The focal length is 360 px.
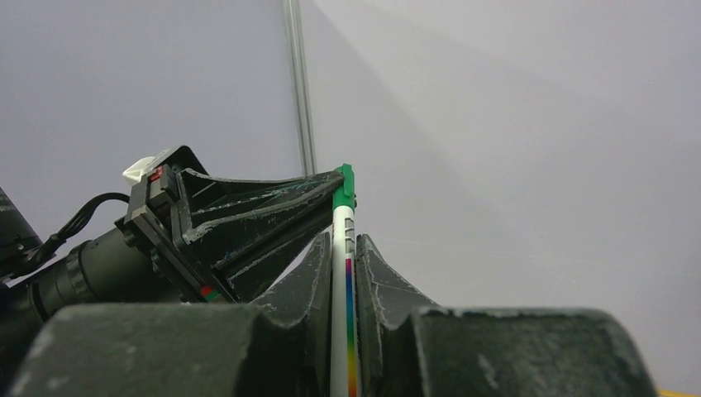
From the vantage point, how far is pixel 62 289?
17.4 cm

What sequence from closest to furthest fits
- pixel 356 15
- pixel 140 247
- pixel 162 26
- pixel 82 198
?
pixel 140 247 → pixel 82 198 → pixel 162 26 → pixel 356 15

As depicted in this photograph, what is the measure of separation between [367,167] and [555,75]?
416mm

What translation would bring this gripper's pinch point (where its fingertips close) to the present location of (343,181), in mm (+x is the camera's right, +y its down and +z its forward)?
(-1, -26, 36)

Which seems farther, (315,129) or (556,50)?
(315,129)

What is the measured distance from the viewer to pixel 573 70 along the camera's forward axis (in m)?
0.575

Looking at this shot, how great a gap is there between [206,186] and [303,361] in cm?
17.8

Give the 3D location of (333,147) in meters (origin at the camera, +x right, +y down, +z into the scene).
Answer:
(-0.038, -0.130, 0.891)

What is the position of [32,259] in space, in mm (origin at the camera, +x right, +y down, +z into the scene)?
(-169, 32, 189)

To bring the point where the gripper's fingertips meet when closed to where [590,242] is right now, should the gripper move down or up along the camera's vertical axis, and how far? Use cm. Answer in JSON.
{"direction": "down", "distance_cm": 5.7}

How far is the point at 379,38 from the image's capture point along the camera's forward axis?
754 mm

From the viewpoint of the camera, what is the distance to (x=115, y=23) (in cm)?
60.9

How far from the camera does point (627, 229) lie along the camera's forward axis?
57.6 centimetres

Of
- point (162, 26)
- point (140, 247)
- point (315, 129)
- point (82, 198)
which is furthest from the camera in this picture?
point (315, 129)

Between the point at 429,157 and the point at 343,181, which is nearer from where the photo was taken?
the point at 343,181

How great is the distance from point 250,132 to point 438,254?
19.72 inches

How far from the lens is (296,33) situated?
829mm

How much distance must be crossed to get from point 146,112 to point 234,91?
194 millimetres

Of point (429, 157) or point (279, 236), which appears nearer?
point (279, 236)

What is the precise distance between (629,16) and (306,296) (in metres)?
0.680

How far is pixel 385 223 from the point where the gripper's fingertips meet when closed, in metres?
0.709

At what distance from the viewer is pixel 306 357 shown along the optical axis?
6.5cm

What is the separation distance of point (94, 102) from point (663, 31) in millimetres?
876

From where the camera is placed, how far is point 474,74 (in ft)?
2.171

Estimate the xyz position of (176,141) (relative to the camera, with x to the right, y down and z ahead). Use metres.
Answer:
(-0.329, -0.112, 0.678)

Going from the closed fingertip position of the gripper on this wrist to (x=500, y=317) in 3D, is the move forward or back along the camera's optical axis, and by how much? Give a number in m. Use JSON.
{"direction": "back", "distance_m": 0.116}

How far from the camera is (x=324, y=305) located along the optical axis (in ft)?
0.310
